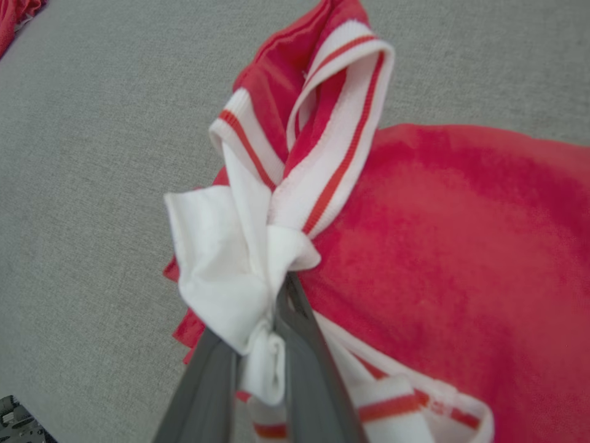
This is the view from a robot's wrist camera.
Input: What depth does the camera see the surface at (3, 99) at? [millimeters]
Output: 265 mm
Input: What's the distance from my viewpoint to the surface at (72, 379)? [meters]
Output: 0.145 m
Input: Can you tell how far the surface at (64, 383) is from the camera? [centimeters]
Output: 14.7 cm
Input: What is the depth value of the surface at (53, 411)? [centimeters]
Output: 14.5 cm
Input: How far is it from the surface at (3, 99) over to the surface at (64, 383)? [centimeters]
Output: 28.9 cm
